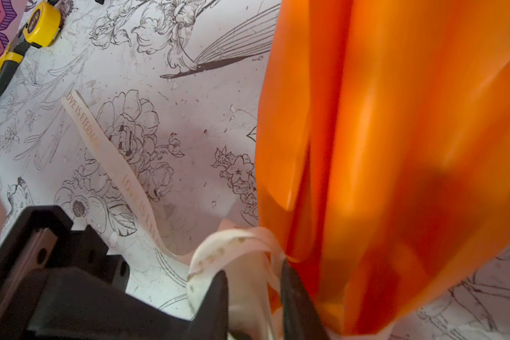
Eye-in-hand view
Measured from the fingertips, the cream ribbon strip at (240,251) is 1.1 cm away.
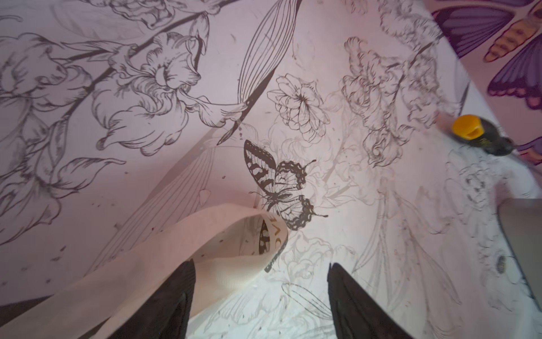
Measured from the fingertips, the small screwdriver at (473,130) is 28.1 cm away.
